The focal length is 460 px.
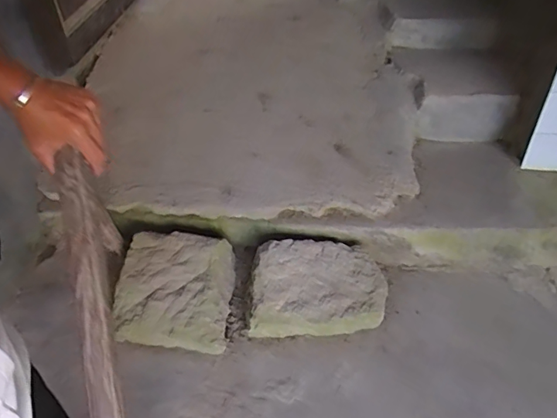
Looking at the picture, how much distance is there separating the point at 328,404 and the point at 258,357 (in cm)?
22.7

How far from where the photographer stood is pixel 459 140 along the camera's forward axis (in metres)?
1.761

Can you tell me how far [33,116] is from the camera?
1.623 feet

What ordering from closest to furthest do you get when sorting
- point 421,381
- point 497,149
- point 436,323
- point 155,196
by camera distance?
point 421,381
point 436,323
point 155,196
point 497,149

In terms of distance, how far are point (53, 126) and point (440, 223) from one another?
122.2cm

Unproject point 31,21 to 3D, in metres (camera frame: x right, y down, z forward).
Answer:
(-0.766, -0.579, 1.422)

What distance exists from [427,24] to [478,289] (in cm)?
116.3

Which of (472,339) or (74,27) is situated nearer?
(472,339)

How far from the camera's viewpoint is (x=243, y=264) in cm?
151.3

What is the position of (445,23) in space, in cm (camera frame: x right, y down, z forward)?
(70.1, -78.0, 193.8)

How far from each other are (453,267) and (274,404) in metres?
0.731

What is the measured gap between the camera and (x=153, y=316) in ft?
4.311

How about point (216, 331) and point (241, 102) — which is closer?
point (216, 331)

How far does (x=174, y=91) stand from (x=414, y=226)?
46.49 inches

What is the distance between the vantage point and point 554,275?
1.520m

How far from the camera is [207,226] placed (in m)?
1.490

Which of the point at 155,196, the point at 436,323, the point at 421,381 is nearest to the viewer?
the point at 421,381

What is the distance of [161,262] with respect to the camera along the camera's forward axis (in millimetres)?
1379

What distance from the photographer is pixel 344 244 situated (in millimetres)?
1435

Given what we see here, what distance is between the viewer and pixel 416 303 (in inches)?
55.99

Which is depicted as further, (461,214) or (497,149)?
(497,149)

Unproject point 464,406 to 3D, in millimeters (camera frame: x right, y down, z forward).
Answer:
(476, 506, 1188)

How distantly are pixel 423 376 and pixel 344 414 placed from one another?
9.75 inches
